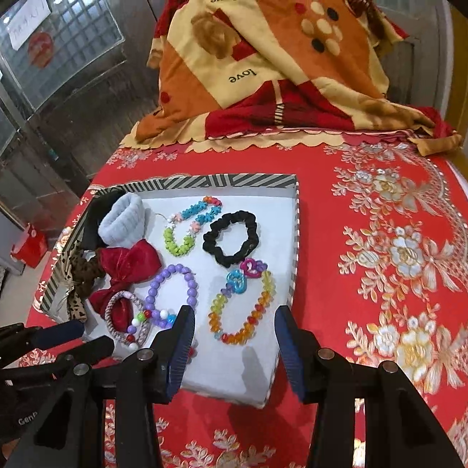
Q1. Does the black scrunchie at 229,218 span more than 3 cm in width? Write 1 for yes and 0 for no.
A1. 1

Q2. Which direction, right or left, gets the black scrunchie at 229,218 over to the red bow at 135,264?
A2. left

